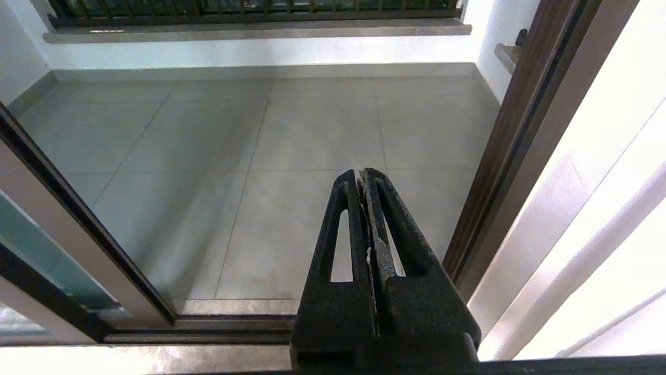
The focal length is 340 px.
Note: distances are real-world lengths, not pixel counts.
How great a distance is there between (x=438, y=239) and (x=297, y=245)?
1.577ft

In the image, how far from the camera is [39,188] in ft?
1.86

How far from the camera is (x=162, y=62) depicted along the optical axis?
6.265 feet

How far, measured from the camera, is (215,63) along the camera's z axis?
1.92 metres

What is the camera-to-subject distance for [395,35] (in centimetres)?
181.7

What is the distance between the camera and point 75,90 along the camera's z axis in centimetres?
181.8

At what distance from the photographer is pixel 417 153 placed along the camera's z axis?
142.4 cm

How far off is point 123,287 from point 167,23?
1.60 m

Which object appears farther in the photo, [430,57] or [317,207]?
[430,57]

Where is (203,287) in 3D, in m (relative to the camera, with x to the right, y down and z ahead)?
(-0.410, 0.312, 1.050)

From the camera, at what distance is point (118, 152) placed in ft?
4.87

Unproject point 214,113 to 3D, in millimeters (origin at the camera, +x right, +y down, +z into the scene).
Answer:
(-589, -369, 1651)

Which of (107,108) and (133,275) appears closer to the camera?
(133,275)

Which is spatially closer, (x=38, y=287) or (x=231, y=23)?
(x=38, y=287)

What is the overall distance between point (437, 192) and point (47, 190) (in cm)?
114.1

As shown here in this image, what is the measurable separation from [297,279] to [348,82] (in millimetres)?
1148

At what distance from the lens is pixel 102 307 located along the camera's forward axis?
0.91 m
